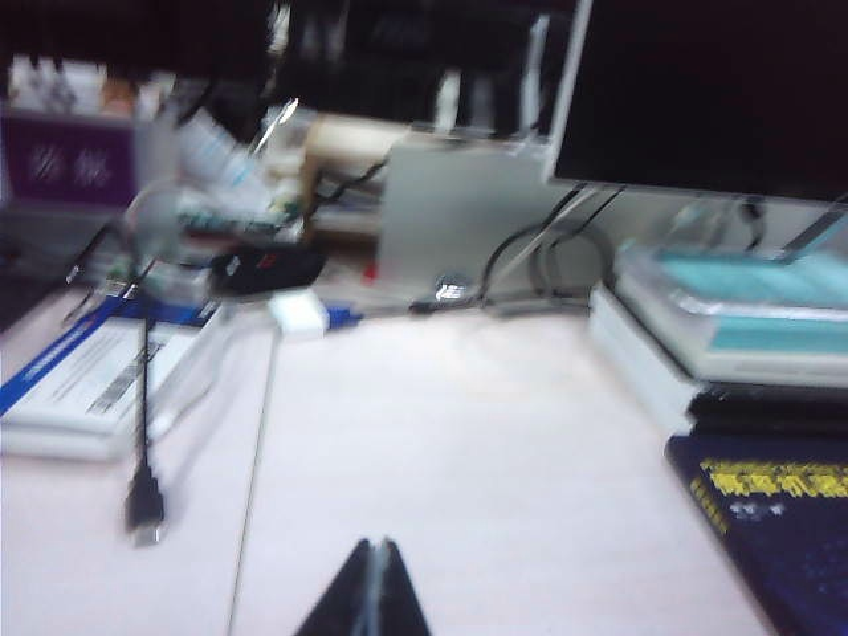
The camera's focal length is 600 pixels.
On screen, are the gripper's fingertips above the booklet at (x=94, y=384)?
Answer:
No.
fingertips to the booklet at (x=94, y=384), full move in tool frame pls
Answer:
In the tool frame, the offset from the fingertips to the booklet at (x=94, y=384) is 23.5 cm to the left, 16.9 cm down and 28.6 cm forward.
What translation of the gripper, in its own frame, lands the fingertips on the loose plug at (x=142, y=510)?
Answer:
Move the gripper 15.9 cm to the left, 18.3 cm down and 18.3 cm forward.
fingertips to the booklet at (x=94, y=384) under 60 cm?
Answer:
yes
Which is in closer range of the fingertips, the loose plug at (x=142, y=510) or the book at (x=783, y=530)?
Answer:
The loose plug sits closer.
